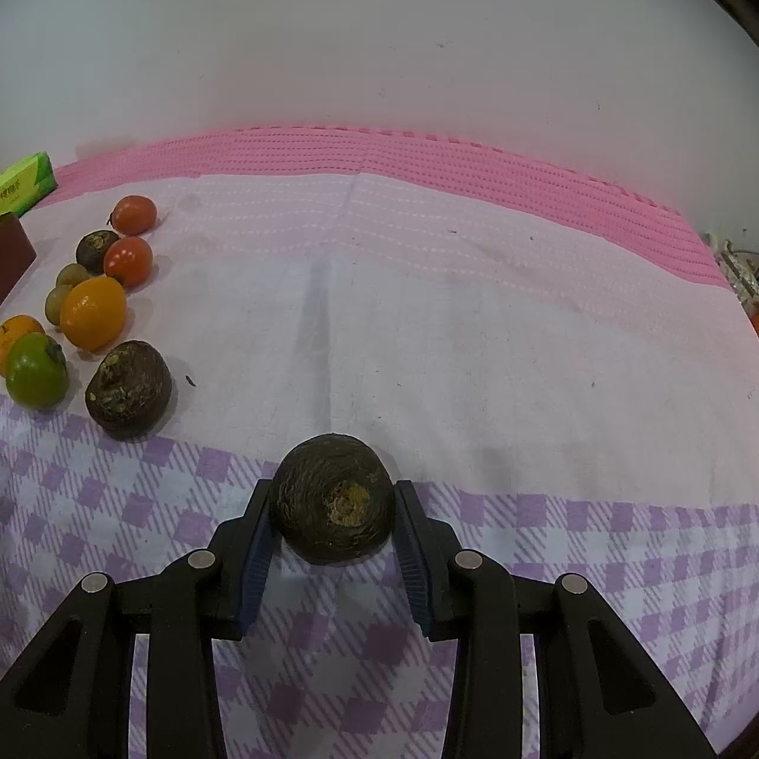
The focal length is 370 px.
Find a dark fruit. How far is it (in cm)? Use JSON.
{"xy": [332, 490], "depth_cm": 10.3}
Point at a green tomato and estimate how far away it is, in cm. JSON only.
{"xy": [35, 380], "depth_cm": 12.6}
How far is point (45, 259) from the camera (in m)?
0.222
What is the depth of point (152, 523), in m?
0.118
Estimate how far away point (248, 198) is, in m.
0.242
